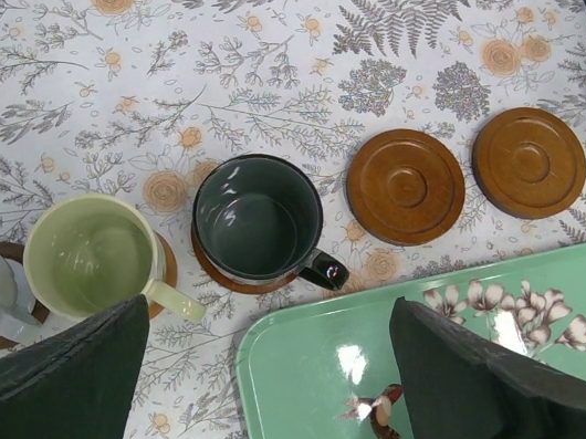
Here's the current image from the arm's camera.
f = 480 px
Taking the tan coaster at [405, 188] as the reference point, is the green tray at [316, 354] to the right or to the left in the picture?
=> Left
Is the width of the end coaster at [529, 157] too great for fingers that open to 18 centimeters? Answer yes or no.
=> No
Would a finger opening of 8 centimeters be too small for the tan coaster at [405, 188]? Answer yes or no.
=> Yes
